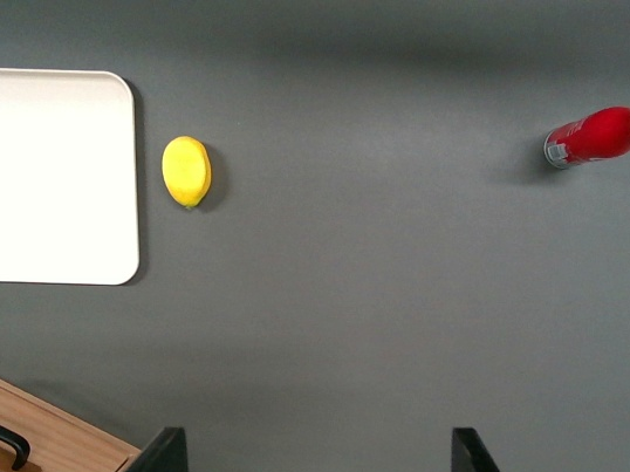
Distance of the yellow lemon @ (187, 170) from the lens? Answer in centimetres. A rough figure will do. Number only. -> 55
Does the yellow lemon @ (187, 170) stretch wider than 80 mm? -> no
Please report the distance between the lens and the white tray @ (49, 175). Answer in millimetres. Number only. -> 584
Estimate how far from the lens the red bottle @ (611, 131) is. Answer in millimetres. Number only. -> 447
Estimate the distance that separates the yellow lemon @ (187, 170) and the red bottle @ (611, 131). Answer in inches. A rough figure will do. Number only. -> 18
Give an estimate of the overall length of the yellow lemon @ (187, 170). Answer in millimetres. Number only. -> 82
